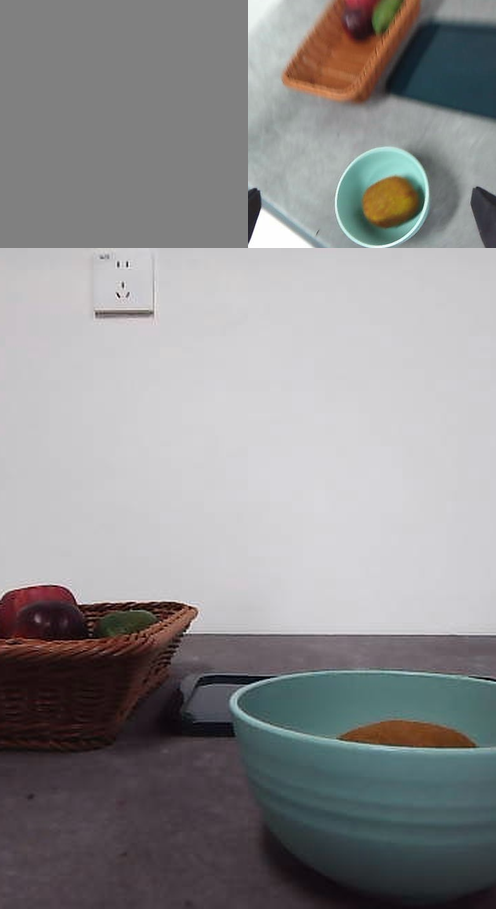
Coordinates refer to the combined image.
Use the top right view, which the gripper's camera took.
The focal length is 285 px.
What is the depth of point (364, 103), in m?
0.488
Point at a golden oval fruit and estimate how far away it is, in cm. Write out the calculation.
Location: (390, 199)
Edge pixels: (364, 215), (415, 190)
Apparent span = sqrt((415 - 364)^2 + (215 - 190)^2) = 57 px
True span: about 6.9 cm
Distance = focal length * true span / apparent span = 285 * 6.9 / 57 = 34.5 cm
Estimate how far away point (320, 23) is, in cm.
55.7
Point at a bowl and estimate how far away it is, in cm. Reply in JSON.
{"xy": [349, 208], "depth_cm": 36.6}
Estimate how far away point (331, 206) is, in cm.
42.2
